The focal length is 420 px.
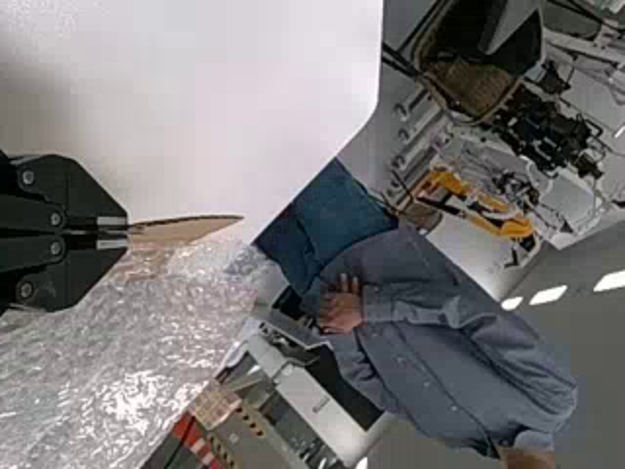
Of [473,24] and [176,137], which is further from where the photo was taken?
[473,24]

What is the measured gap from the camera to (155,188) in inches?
14.95

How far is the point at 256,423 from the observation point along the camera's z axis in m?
7.671

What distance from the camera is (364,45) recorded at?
481mm

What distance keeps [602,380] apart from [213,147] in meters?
4.496

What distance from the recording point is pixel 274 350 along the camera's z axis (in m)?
1.569

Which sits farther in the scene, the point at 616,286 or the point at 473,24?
the point at 616,286

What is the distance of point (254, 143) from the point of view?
0.454m

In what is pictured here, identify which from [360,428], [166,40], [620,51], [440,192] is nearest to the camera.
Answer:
[166,40]

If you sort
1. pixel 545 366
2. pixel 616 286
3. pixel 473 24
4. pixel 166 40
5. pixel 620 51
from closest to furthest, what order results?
pixel 166 40
pixel 545 366
pixel 473 24
pixel 620 51
pixel 616 286

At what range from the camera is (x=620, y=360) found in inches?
148.84

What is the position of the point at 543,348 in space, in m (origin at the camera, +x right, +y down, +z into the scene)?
(0.515, 0.255, 0.955)

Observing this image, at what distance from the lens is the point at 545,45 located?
2.889 meters

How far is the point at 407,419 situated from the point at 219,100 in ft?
3.641

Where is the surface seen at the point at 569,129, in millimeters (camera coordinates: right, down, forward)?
(1507, -616, 2519)

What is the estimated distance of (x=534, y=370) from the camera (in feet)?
3.110

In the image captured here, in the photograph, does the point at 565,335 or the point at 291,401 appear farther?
the point at 291,401

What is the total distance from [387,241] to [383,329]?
0.717 feet

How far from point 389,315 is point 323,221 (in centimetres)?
29.5

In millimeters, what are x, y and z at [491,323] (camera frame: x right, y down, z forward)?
(399, 199, 958)

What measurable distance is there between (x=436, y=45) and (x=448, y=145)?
3.228 m

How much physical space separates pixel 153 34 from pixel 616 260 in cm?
650.0

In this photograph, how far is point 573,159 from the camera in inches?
102.60
